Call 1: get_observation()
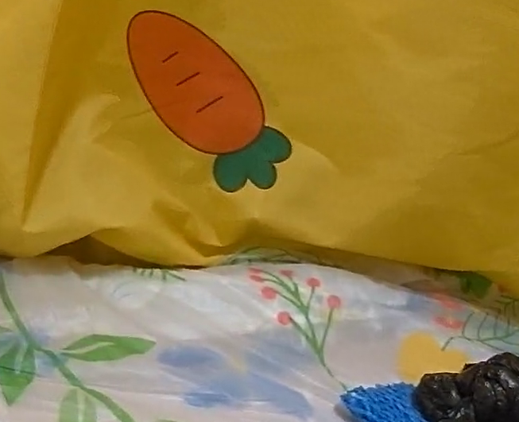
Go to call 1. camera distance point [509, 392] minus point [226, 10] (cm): -9.9
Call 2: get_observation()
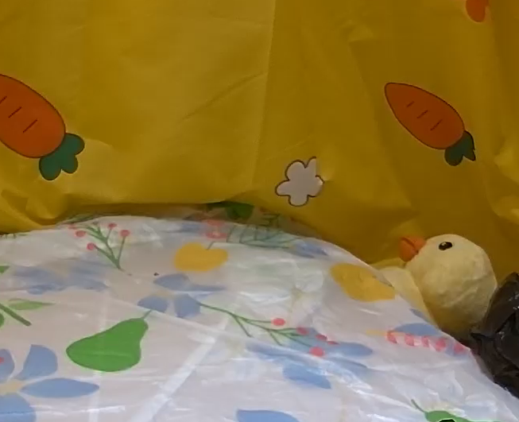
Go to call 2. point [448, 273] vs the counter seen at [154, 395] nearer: counter seen at [154, 395]
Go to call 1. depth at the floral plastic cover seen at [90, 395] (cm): 24.6
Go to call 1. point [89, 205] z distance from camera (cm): 31.9
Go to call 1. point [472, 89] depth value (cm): 30.7
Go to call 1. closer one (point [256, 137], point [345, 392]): point [345, 392]
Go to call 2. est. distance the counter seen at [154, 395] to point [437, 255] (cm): 43.4
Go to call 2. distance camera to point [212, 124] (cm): 54.3
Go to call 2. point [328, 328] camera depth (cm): 43.5
